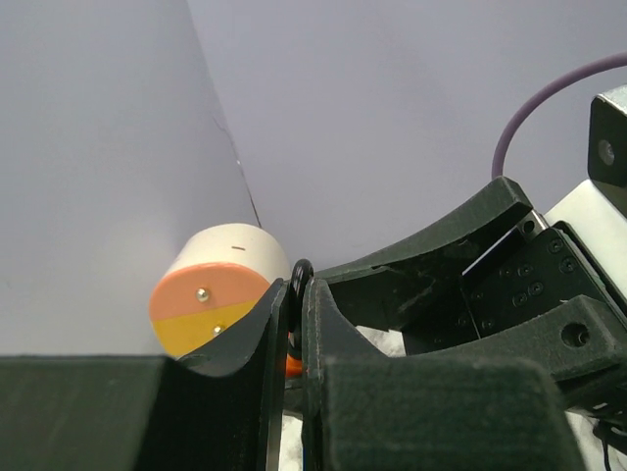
checking depth order, the spot at pixel (227, 213) or the spot at pixel (374, 99) nearer the camera?
Answer: spot at pixel (374, 99)
Which of these is closer to the viewer: the spot at pixel (471, 138) or the spot at pixel (61, 272)?
Answer: spot at pixel (61, 272)
depth check: the spot at pixel (415, 283) vs the spot at pixel (263, 256), which is farther
Answer: spot at pixel (263, 256)
the camera and the spot at pixel (393, 307) more than 50 centimetres apart? (Y/N)
Answer: N
I need the actual distance from the spot at pixel (374, 99) to the spot at pixel (227, 213), not the on-screen one. Measure in cm.
Answer: 42.7
